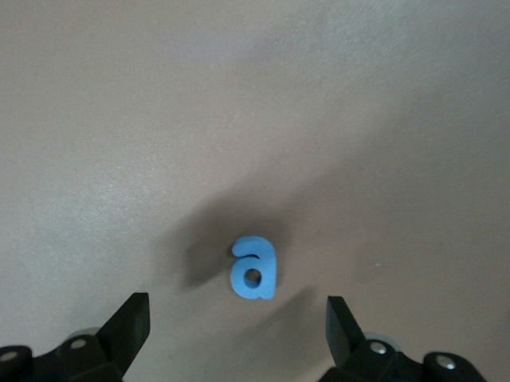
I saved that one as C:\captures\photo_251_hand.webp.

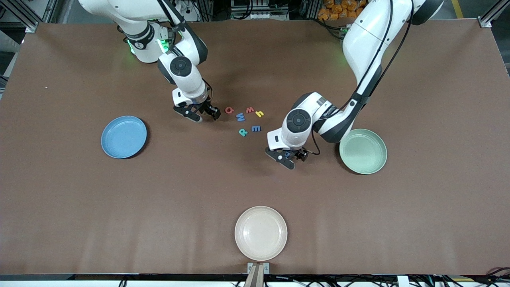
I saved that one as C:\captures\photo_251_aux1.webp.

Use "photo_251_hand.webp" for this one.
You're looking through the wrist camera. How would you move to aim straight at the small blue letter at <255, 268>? Right 9 millimetres, up 22 millimetres
